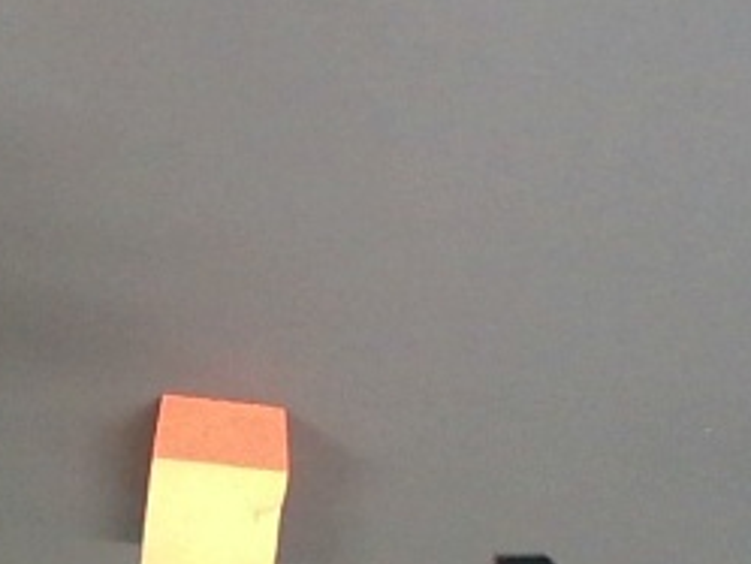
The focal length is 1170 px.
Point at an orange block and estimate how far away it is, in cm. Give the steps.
Location: (218, 468)
Endpoints: (149, 485), (280, 500)
Size in the image = sqrt((280 - 149)^2 + (500 - 485)^2) = 132 px
Real size: about 5.9 cm
Distance = focal length * real size / size in the image = 1170 * 5.9 / 132 = 52.3 cm
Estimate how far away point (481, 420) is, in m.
0.567
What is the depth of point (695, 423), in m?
0.564
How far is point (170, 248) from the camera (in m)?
0.547
